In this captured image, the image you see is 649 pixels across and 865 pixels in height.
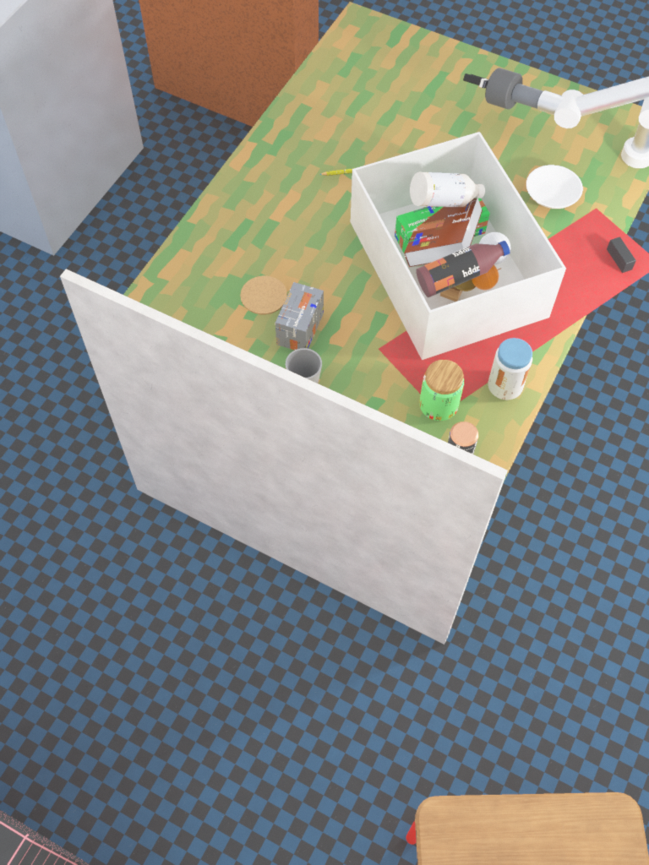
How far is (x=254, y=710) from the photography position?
2.527 metres

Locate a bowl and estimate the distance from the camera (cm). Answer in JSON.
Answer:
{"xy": [554, 187], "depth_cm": 237.3}

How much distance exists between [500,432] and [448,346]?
21.7 cm

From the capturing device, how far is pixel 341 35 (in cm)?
262.3

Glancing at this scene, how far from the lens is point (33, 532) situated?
275.5 centimetres

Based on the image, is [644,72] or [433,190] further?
[644,72]

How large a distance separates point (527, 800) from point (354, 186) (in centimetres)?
130.9

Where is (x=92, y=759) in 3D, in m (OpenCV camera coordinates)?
(-0.561, 0.792, 2.469)

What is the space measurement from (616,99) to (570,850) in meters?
1.562

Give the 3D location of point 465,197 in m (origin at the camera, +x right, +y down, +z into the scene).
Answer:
(0.299, -0.500, 2.168)

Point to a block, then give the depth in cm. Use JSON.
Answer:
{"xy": [621, 254], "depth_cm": 223.8}

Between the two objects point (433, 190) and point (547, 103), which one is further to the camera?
point (547, 103)

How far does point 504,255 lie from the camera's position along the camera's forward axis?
2.070m

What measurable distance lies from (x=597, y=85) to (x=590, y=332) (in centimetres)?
105.5

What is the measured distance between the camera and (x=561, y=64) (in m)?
3.628

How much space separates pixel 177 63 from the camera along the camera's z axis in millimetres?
3399

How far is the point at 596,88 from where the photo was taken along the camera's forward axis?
3.572m

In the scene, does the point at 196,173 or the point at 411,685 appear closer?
the point at 411,685

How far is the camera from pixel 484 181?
227.8cm
